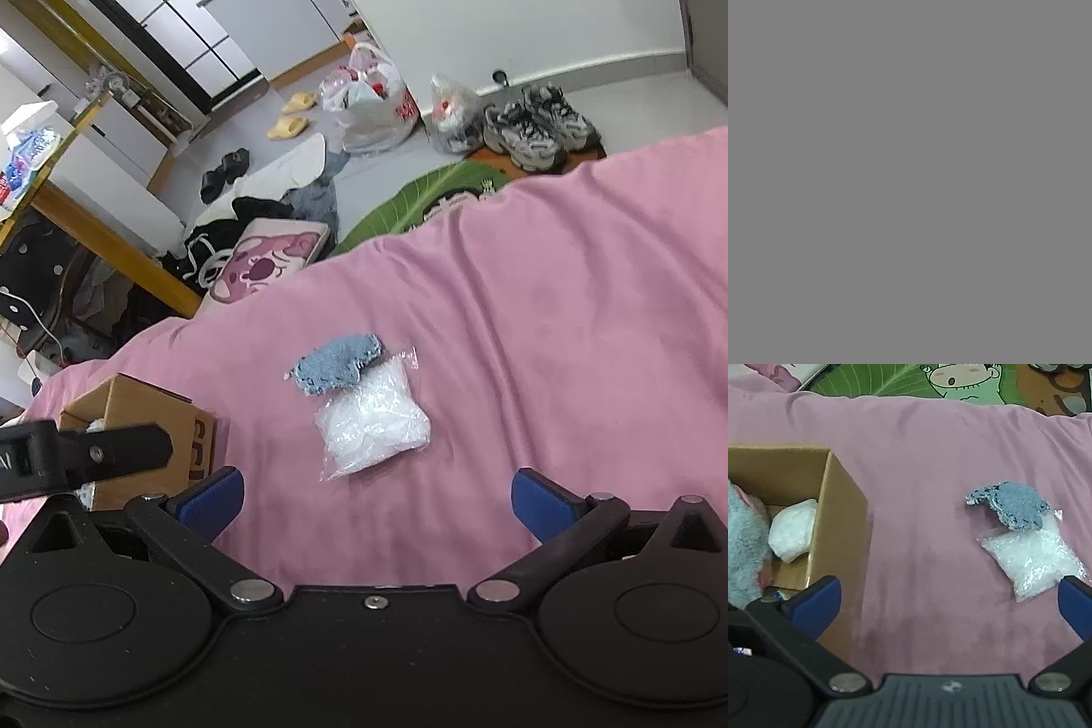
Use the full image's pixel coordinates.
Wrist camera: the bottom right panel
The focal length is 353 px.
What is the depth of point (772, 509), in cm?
26.7
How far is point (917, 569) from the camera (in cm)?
27.4
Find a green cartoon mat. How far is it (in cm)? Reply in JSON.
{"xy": [954, 370], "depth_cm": 95.9}
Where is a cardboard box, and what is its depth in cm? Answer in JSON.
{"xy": [841, 483], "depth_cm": 20.8}
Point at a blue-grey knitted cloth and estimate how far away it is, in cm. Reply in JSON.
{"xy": [1010, 502], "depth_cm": 27.1}
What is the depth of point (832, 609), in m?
0.13
